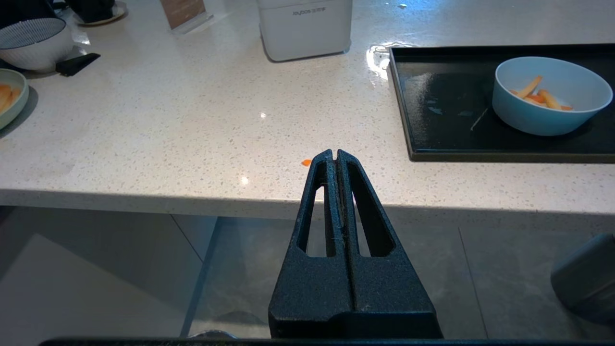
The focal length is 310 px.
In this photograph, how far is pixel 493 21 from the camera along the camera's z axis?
59.7 cm

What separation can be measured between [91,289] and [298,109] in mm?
497

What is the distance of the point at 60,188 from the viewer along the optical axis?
36.2 centimetres

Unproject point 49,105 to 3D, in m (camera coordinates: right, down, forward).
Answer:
(-0.390, -0.110, 0.472)

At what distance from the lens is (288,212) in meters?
0.350

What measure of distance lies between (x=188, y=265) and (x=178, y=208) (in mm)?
626

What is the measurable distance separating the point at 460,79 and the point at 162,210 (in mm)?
454

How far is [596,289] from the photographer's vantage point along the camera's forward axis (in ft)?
3.075

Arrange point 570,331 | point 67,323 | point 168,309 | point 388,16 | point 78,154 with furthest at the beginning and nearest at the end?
point 570,331 > point 168,309 > point 388,16 > point 67,323 > point 78,154

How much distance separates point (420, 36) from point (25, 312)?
0.775 m

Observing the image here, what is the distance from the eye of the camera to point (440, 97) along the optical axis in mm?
441

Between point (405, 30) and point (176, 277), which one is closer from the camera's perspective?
point (405, 30)

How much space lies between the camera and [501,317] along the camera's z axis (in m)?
0.999

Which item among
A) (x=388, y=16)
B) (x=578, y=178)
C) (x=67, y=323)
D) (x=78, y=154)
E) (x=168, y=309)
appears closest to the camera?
(x=578, y=178)

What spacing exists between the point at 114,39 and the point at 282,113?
42.2cm

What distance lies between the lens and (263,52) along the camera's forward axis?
0.548 m

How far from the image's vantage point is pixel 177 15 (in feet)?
1.944

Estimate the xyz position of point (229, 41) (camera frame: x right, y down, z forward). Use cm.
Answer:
(-14.4, -25.4, 58.0)

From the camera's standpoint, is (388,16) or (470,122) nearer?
(470,122)

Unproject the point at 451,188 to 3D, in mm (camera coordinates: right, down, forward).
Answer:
(156, 12, 336)

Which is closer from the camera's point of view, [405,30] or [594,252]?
[405,30]

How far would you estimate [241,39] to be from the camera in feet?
1.906

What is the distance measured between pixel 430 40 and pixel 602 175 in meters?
0.345
